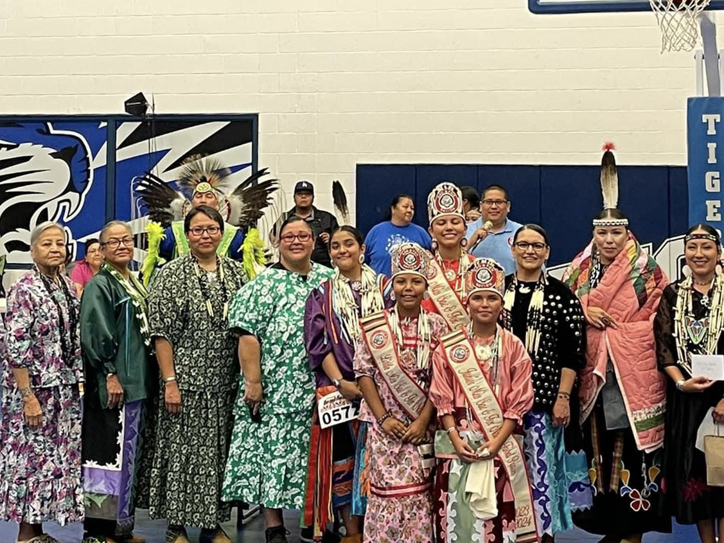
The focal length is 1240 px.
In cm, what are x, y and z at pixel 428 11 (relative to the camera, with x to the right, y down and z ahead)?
(48, -188, 901)

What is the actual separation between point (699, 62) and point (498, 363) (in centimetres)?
242

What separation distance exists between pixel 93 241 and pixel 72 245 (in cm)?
217

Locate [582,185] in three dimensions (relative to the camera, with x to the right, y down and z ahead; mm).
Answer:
(1586, -618, 8966)

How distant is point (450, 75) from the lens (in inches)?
356

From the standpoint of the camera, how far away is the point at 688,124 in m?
5.32

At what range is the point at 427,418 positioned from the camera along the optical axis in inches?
162

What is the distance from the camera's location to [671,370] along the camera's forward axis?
4.32 m

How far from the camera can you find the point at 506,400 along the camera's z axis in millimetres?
4060

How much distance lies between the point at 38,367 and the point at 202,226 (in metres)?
0.77

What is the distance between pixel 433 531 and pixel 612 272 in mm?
1155

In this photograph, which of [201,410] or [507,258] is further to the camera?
[507,258]

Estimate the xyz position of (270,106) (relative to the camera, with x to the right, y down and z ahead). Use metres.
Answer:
(-0.68, -1.22, 9.20)

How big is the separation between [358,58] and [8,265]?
309 cm

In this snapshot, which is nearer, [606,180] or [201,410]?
[201,410]

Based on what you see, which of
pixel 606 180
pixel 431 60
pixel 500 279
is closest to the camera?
pixel 500 279

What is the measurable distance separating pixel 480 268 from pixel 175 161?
217 inches

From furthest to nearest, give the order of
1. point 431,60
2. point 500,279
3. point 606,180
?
point 431,60 → point 606,180 → point 500,279

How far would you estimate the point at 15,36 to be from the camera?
9.27m

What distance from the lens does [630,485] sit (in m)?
4.50

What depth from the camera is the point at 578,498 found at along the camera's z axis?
14.8 ft

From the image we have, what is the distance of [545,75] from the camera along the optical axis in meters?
8.97

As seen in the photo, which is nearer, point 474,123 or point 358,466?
point 358,466
